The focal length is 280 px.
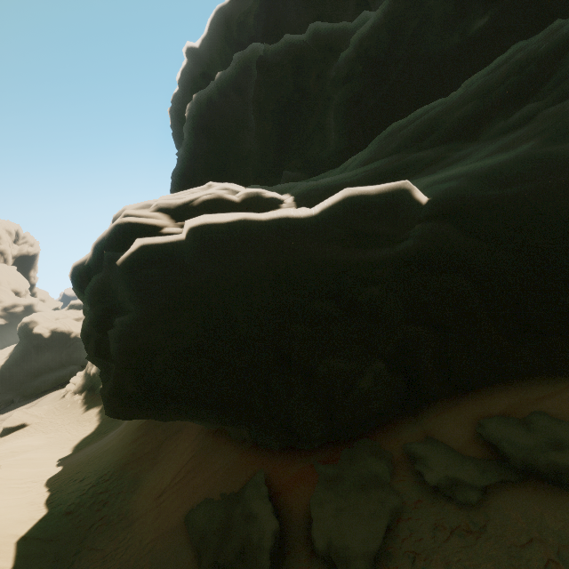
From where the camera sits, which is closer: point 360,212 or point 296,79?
point 360,212

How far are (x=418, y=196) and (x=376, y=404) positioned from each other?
6.03 m

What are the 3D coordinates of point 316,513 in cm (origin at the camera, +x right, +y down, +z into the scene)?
(85, 600, 746)

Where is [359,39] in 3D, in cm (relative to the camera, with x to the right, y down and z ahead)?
(510, -1663, 1931)

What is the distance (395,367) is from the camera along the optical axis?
909 centimetres

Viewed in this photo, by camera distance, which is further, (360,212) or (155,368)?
(155,368)

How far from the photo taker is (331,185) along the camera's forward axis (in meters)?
10.1

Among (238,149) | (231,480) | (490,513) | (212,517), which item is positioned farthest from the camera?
(238,149)

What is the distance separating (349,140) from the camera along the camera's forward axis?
66.6 ft

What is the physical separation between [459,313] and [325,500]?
6276 millimetres

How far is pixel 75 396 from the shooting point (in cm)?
3347

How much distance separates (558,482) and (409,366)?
12.7ft

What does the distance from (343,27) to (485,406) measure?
3083 cm

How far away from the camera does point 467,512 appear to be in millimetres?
6605

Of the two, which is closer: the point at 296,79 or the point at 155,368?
the point at 155,368

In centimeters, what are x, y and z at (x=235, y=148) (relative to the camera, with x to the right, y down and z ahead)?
(-439, -1214, 2531)

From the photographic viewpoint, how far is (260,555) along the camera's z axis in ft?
22.4

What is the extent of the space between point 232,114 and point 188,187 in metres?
7.25

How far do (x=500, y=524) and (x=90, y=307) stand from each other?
11.8 m

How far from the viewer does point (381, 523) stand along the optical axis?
6.92 m

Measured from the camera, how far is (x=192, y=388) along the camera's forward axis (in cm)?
788

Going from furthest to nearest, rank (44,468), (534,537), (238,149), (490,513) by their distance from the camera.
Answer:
(238,149) → (44,468) → (490,513) → (534,537)

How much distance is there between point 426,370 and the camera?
350 inches
